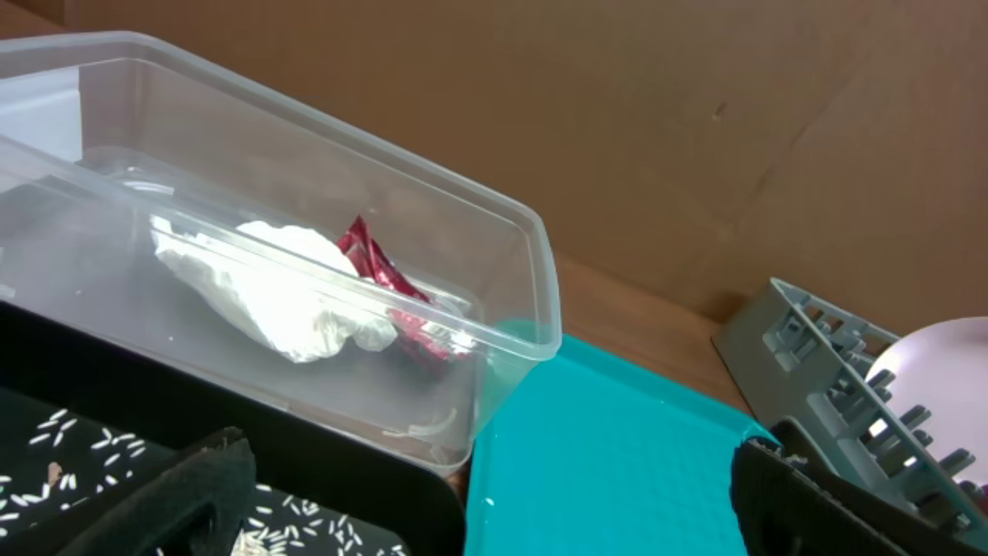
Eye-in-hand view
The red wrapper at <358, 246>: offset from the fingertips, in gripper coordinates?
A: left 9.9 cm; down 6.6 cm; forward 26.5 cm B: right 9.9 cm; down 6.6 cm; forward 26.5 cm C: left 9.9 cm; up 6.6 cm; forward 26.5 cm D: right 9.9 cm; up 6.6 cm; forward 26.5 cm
A
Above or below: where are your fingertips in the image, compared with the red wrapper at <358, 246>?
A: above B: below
B
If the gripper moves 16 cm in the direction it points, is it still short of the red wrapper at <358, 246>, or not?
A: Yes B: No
A
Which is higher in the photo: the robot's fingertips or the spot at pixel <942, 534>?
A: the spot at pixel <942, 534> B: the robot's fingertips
B
